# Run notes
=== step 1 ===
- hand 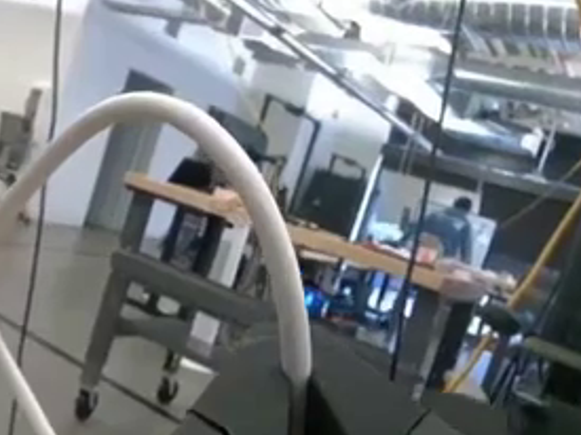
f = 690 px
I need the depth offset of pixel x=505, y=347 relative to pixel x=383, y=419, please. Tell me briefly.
Measured from the camera, pixel x=505, y=347 sits behind pixel x=383, y=419 by 0.96 m.
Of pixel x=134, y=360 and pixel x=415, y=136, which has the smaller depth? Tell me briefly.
Measured from the camera, the closer of pixel x=134, y=360 and pixel x=415, y=136 is pixel x=134, y=360.
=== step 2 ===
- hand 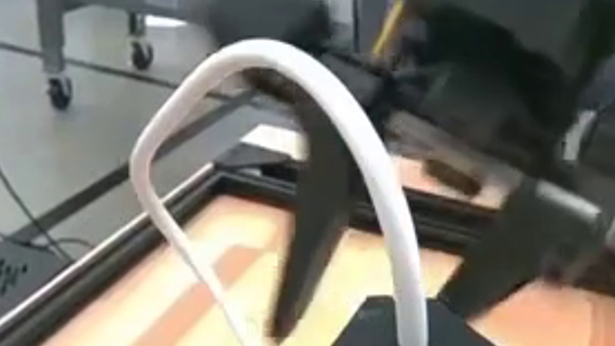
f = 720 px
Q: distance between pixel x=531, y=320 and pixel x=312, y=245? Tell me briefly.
The estimated distance from pixel x=312, y=245 to pixel x=531, y=320 is 0.39 m.
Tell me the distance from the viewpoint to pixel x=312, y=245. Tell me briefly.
The estimated depth of pixel x=312, y=245 from the camera is 0.23 m.
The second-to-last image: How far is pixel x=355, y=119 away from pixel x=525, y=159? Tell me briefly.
Pixel x=355, y=119 and pixel x=525, y=159 are 1.17 m apart.
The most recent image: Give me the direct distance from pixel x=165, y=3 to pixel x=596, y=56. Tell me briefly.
Straight-line distance, pixel x=165, y=3 to pixel x=596, y=56: 2.63 m.
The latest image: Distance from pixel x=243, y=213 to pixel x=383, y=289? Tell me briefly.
A straight line from pixel x=383, y=289 to pixel x=243, y=213 would be 0.17 m long.
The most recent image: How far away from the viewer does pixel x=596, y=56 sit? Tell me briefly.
The depth of pixel x=596, y=56 is 0.18 m.
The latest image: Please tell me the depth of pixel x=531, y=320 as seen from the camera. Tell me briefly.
Pixel x=531, y=320 appears at a camera distance of 0.56 m.
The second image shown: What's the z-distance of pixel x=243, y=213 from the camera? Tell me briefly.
Pixel x=243, y=213 has a depth from the camera of 0.68 m.
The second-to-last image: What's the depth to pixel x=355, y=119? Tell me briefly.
The camera is separated from pixel x=355, y=119 by 4.99 m.
